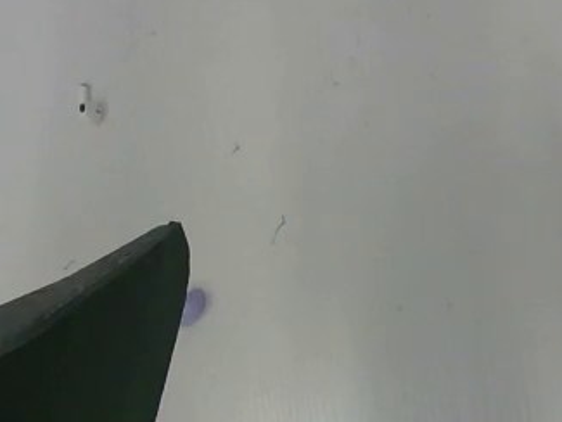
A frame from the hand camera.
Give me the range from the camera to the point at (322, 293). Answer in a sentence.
The estimated depth of the point at (322, 293) from the camera is 14.6 in.

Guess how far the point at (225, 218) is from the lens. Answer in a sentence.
From the lens, the point at (225, 218) is about 15.9 in away.

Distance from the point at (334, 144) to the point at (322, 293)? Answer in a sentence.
The 3D distance between the point at (322, 293) and the point at (334, 144) comes to 3.3 in.

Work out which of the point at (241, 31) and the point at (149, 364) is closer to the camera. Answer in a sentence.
Of the point at (241, 31) and the point at (149, 364), nearest the camera position is the point at (149, 364).

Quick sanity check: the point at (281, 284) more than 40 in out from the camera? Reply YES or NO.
NO.

